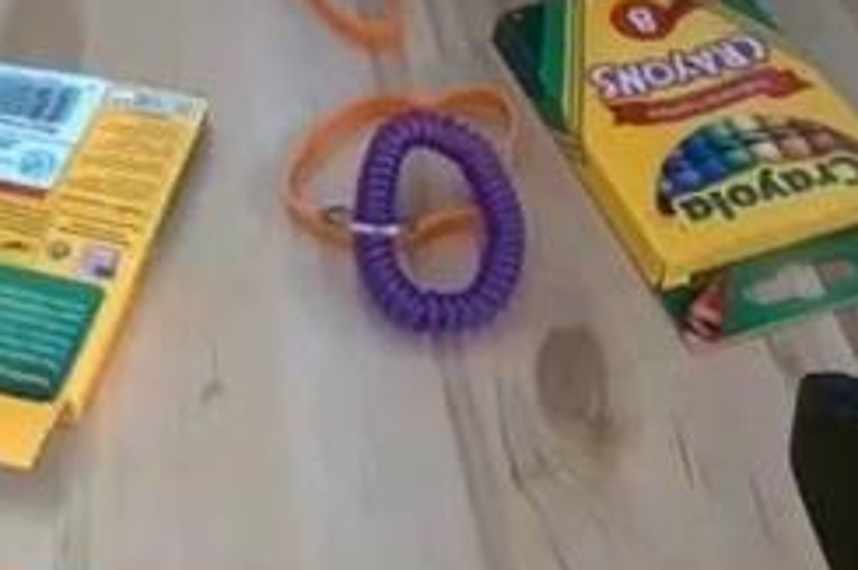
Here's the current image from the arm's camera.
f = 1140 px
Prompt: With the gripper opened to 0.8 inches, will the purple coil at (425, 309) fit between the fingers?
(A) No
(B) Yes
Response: (A) No

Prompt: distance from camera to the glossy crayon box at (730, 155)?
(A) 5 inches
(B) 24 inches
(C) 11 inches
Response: (C) 11 inches

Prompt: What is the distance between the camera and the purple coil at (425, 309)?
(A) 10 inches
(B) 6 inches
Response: (A) 10 inches

